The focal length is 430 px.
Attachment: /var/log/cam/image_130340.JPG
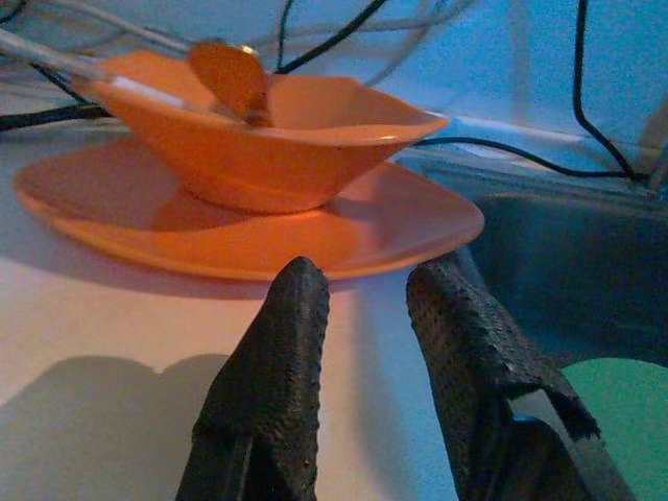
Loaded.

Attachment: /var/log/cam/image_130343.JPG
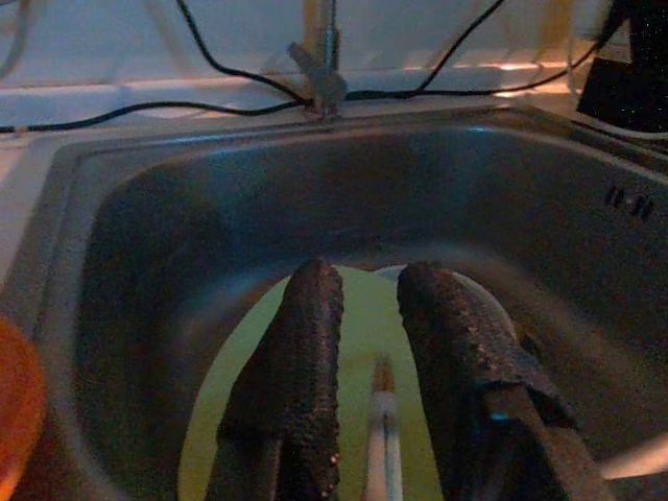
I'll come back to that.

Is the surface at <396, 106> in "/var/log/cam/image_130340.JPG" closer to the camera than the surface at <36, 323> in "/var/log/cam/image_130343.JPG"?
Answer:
nope
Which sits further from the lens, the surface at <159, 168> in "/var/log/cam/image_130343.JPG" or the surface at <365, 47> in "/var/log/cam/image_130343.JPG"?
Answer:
the surface at <365, 47> in "/var/log/cam/image_130343.JPG"
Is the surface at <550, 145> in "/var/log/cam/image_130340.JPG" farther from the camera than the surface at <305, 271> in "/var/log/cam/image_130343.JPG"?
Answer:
yep
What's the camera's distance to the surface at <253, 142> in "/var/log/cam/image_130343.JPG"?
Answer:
around 16.4 in
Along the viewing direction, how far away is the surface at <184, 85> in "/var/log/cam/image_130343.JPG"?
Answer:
around 17.4 in
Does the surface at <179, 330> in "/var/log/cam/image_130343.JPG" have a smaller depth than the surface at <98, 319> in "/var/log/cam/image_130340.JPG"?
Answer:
nope
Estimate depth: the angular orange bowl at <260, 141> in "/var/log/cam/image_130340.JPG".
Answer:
around 6.4 in
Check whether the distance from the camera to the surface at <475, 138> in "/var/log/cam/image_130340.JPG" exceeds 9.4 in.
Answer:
yep
